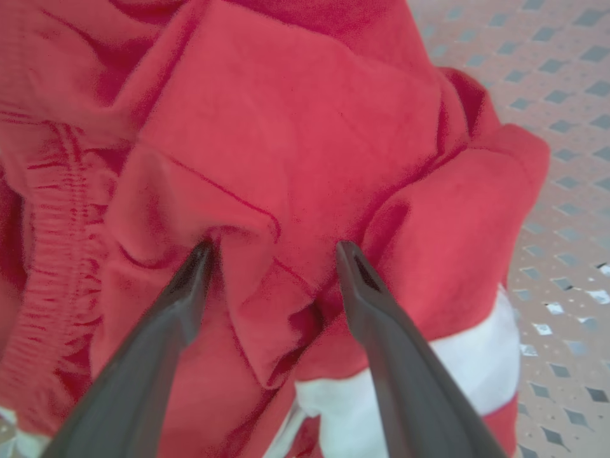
How much further away from here is the spot at (539, 284) than the spot at (518, 68) in centimetres? Reply in plain English.
6.1 cm, approximately.
Let me know the depth of the spot at (583, 251). Report lengths in centimetres. Reply in plain English.
The spot at (583, 251) sits about 26.6 cm away.
From this vantage point, how far off is the spot at (546, 263) in centimetres? Reply in plain English.
26.0 cm or so.
hey which is further back, the spot at (584, 284) or the spot at (566, 68)
Reply in plain English.
The spot at (584, 284) is farther.
please estimate depth for the spot at (538, 217)
Report lengths in centimetres. Reply in plain English.
I'd estimate 24.5 cm.
Next, the distance between the spot at (584, 284) and the spot at (518, 68). Report lengths in centimetres. Reply in plain English.
That's roughly 19.5 cm.
